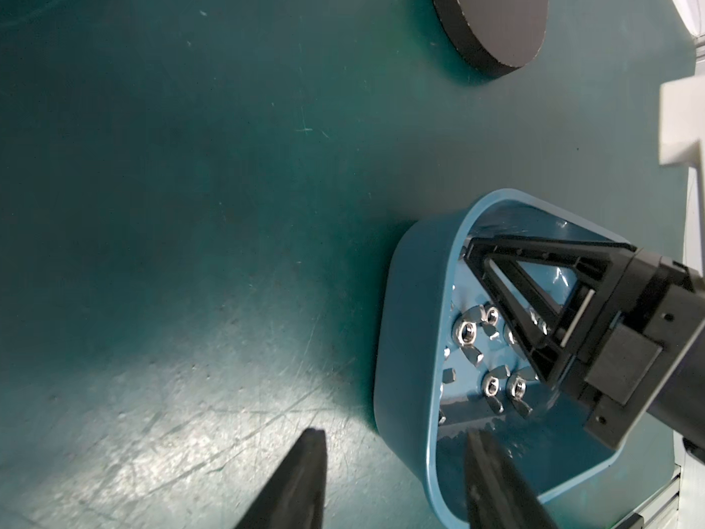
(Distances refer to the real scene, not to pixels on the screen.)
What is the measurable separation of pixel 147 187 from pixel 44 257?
39mm

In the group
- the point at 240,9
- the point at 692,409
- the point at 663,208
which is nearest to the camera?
the point at 692,409

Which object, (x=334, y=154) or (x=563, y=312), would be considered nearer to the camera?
(x=563, y=312)

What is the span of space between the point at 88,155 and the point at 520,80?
286mm

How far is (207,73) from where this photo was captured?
15.5 centimetres

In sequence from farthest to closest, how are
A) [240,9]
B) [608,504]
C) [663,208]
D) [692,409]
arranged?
[663,208], [608,504], [240,9], [692,409]

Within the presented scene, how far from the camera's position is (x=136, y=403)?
0.148m

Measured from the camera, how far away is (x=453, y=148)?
227mm

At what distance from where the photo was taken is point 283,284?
17.4 cm

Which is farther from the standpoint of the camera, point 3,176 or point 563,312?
point 563,312

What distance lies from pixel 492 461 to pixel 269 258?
12.7 centimetres

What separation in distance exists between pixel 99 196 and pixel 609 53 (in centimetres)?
48.0

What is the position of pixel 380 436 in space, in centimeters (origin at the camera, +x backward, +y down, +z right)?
(-19.1, 9.1, 1.7)

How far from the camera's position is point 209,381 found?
160 mm

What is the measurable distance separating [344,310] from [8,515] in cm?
13.8

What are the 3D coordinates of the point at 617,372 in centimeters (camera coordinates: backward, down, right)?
(-12.0, 4.0, 10.5)

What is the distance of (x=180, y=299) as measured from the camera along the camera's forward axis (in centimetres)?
15.4

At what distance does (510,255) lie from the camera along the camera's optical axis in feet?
0.581

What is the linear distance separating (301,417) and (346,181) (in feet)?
0.394

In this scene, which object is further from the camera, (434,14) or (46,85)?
(434,14)

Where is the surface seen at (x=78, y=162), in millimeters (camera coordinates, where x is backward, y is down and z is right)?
(-137, -35, -98)

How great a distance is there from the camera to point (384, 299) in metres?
0.203

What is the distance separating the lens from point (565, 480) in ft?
0.667
